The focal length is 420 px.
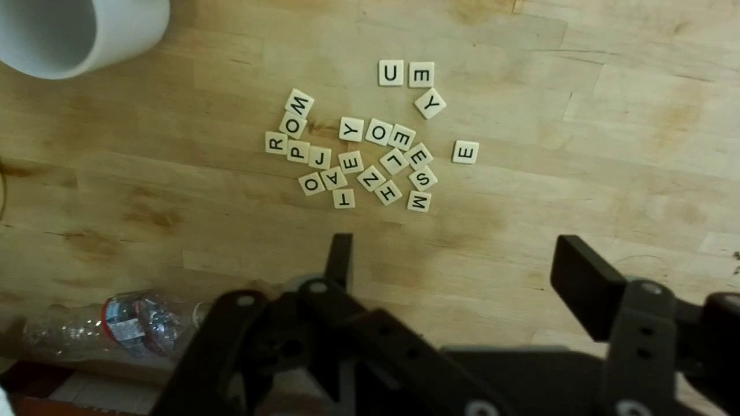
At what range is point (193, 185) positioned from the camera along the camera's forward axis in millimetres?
386

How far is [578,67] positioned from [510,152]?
3.07 inches

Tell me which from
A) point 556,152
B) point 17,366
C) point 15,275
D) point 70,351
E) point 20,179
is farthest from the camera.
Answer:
point 17,366

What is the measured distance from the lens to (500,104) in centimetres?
33.1

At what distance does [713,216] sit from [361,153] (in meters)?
0.303

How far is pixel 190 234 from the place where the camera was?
41.2 cm

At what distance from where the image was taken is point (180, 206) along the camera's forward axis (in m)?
0.398

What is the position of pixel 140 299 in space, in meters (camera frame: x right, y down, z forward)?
(-0.227, 0.088, 0.416)

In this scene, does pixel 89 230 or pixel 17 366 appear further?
pixel 17 366

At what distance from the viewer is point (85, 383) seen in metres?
0.543

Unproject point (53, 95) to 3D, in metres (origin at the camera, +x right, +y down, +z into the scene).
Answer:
(-0.266, -0.096, 0.355)

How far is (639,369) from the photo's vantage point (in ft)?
0.262

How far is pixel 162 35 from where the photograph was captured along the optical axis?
32.6 cm

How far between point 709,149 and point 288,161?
340 millimetres

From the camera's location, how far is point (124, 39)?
0.259 metres

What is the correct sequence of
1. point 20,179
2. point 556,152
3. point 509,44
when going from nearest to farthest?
1. point 509,44
2. point 556,152
3. point 20,179

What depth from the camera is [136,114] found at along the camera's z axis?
14.09 inches

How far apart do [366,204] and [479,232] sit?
0.348 feet

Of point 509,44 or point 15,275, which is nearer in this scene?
point 509,44

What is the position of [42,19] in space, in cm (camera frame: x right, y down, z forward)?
(-21.4, -12.3, 27.5)

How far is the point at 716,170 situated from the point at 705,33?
11.1 centimetres

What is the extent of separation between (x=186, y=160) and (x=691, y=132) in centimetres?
41.4
